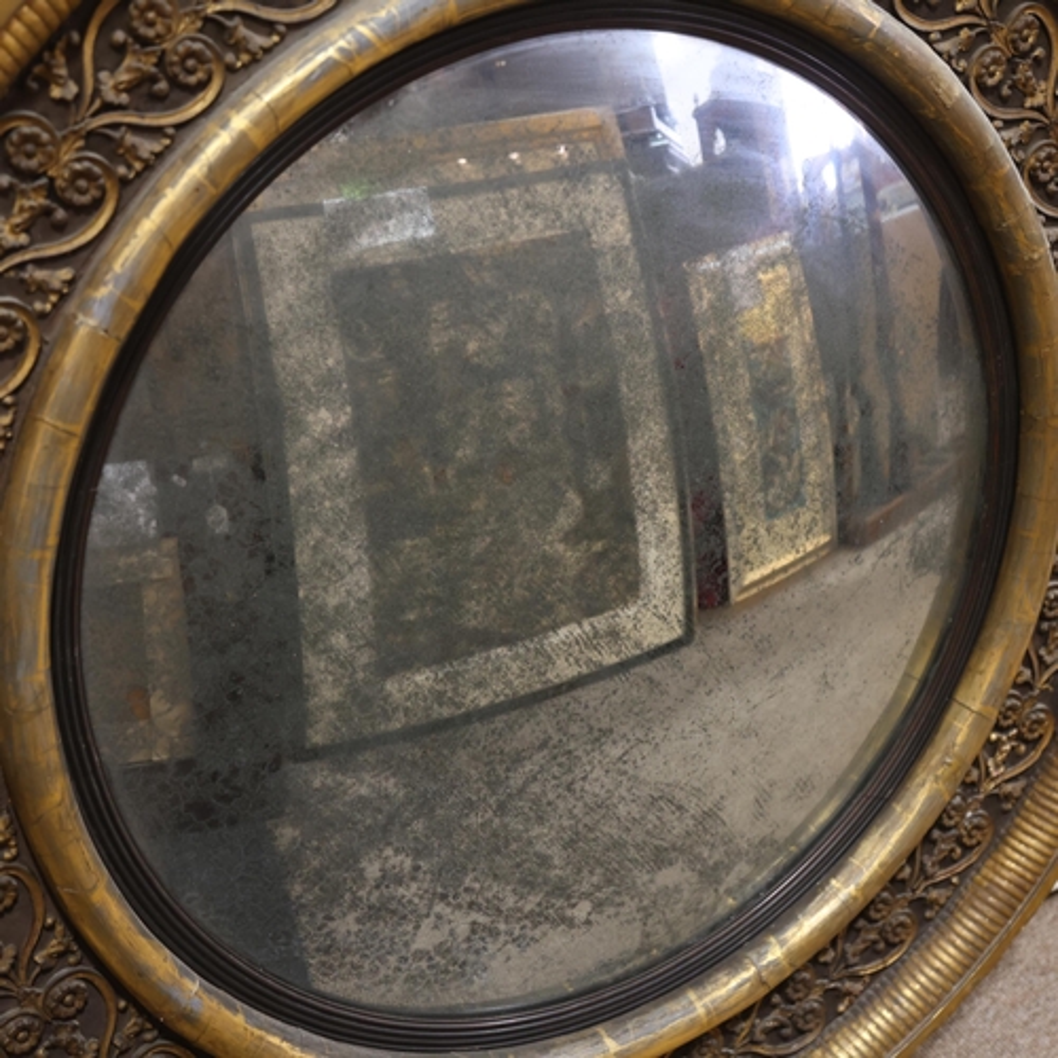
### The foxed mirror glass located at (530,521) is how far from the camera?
94.0 cm

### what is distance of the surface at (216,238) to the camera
86.9 cm

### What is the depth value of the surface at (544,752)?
96.4 cm

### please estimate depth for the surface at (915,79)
97.0 cm

